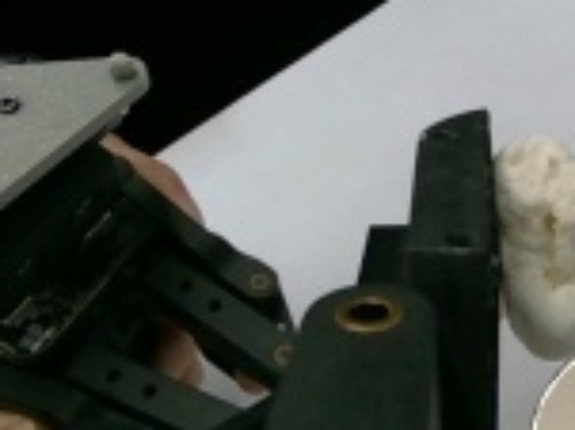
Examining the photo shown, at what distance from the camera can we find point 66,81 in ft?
0.629

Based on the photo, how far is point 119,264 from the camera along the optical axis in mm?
227

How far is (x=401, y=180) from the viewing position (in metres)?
0.377

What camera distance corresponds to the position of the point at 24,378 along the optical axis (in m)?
0.217

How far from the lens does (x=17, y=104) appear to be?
7.46 inches

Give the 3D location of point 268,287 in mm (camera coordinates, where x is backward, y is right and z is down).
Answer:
(-227, -4, 19)

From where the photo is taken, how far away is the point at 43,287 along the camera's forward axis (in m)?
0.220

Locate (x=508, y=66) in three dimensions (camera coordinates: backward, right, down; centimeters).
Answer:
(-38.8, 10.7, -7.2)

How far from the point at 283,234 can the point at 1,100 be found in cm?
22.6

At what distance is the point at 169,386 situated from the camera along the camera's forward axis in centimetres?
21.7

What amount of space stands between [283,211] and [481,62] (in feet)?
0.404

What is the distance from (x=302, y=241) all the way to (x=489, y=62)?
0.127 meters

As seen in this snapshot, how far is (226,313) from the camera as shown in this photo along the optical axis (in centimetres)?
22.2

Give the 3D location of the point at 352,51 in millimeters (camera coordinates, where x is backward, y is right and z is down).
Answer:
(-499, 40, -99)

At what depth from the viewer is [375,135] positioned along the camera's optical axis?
418mm
